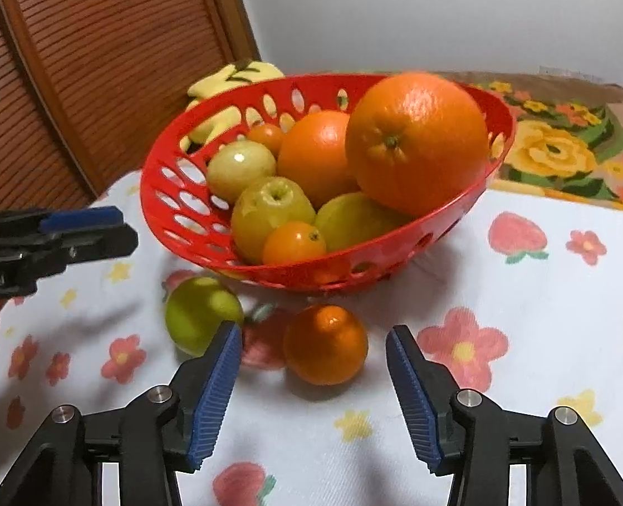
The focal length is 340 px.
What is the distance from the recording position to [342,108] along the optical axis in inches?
11.69

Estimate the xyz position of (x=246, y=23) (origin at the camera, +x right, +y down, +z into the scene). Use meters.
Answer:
(-0.425, -1.489, 1.845)

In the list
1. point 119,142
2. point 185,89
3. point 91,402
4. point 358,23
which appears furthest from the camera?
point 358,23

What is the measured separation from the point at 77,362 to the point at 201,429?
0.242 m

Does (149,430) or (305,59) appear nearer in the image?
(149,430)

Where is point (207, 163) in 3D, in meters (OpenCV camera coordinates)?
(-0.087, -0.074, 0.272)

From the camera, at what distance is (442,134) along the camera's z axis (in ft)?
0.433

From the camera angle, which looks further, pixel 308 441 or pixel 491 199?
pixel 491 199

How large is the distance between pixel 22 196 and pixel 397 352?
0.886 metres

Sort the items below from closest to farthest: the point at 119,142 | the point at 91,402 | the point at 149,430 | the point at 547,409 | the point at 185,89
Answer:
the point at 149,430
the point at 547,409
the point at 91,402
the point at 119,142
the point at 185,89

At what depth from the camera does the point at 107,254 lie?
6.27 inches

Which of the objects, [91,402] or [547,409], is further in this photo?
[91,402]

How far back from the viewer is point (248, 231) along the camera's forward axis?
0.683 feet

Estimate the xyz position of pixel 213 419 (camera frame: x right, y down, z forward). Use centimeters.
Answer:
(-2.6, 4.4, 8.0)

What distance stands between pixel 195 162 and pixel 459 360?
238 millimetres

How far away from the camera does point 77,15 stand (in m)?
0.553

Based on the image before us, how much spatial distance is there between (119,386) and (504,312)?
10.57 inches

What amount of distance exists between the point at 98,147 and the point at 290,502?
89.7cm

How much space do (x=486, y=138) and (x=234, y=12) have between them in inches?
86.23

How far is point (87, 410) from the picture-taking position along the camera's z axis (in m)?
0.198

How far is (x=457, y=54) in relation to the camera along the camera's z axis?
1582 millimetres

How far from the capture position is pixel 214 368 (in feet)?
0.296

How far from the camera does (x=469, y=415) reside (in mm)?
70
